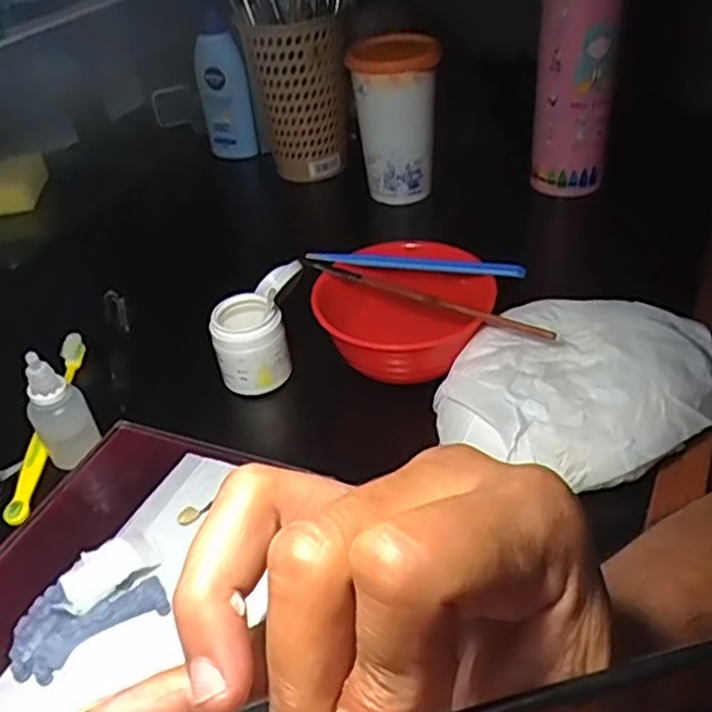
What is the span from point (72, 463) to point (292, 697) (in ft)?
1.021

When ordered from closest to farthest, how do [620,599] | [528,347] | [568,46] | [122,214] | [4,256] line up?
[620,599] → [528,347] → [568,46] → [4,256] → [122,214]

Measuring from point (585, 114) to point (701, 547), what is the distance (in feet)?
1.383

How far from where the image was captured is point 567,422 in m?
0.363

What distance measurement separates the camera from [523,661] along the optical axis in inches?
6.08

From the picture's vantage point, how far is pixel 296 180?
69.9 cm

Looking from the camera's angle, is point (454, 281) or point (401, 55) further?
point (401, 55)

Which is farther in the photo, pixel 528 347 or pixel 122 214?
pixel 122 214

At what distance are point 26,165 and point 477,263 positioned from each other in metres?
0.475

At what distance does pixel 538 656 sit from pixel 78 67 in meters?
0.835

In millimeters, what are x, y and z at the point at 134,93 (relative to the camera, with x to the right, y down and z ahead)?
(-286, -337, 916)

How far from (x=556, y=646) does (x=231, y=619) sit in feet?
0.229

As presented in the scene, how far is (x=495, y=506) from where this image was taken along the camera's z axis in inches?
5.86

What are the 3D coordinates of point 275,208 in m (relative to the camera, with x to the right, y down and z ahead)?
(-0.081, -0.147, 0.712)

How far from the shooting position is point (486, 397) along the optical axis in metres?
0.375

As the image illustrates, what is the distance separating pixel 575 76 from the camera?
561 mm

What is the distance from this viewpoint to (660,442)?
359 mm

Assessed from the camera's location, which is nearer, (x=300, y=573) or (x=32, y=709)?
(x=300, y=573)

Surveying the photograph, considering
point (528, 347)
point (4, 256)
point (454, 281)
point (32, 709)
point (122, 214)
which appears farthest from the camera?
point (122, 214)

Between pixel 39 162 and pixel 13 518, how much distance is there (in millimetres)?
430

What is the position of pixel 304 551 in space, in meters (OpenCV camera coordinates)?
(-0.011, 0.041, 0.149)

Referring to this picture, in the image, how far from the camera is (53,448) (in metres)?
0.411

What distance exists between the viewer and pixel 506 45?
26.30 inches
